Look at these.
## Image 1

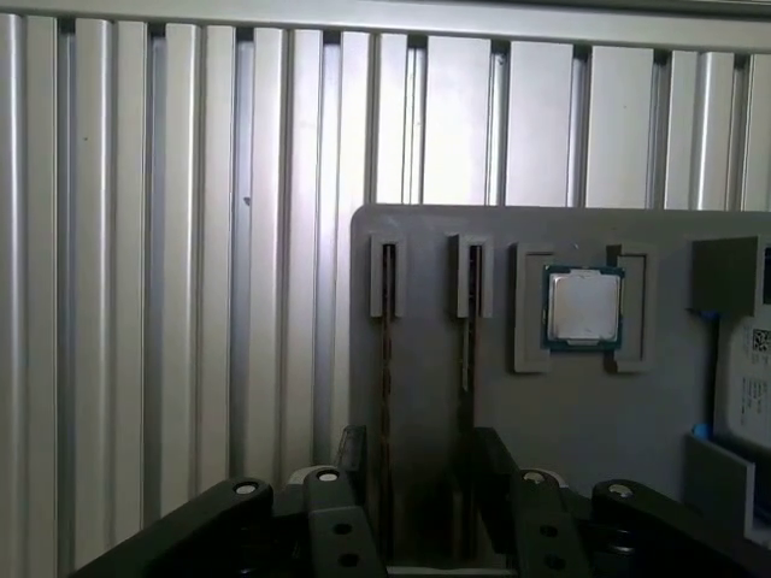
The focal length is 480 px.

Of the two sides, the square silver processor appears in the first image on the right.
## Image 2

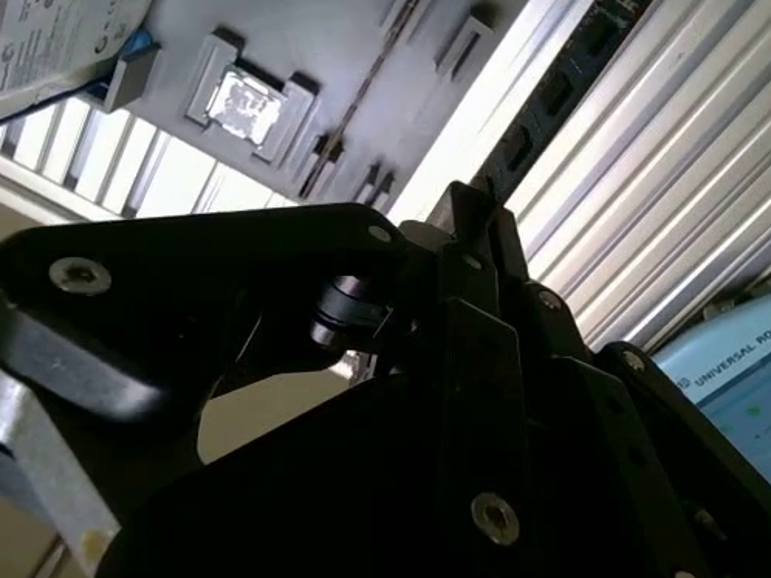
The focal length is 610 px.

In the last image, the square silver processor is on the left.
